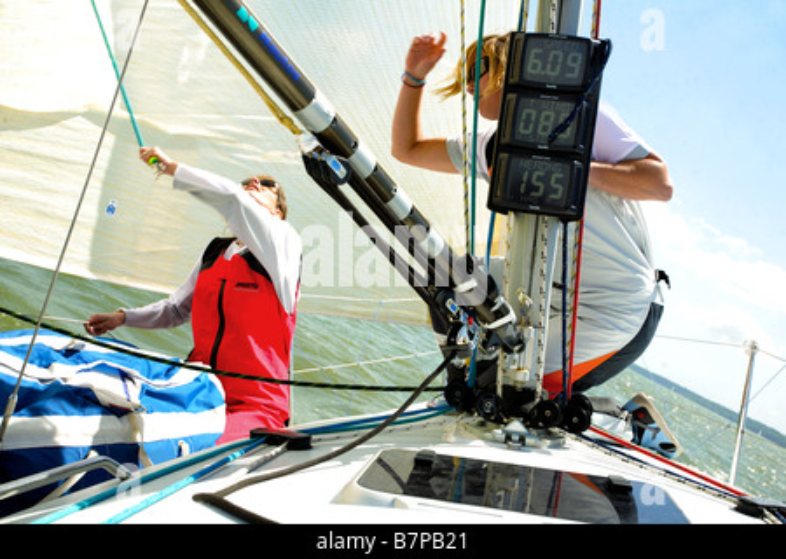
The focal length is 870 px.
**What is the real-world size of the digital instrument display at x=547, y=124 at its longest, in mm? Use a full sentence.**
The object referred to as the digital instrument display at x=547, y=124 is roughly 435 mm long.

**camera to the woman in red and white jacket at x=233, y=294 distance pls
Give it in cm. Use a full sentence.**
From the viewpoint of this photo, the woman in red and white jacket at x=233, y=294 is 247.5 cm away.

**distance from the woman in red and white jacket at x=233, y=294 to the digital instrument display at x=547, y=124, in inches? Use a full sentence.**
Measured in 3D, the distance from the woman in red and white jacket at x=233, y=294 to the digital instrument display at x=547, y=124 is 39.0 in.

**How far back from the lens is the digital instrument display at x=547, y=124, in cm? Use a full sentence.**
The camera is separated from the digital instrument display at x=547, y=124 by 212.6 cm.

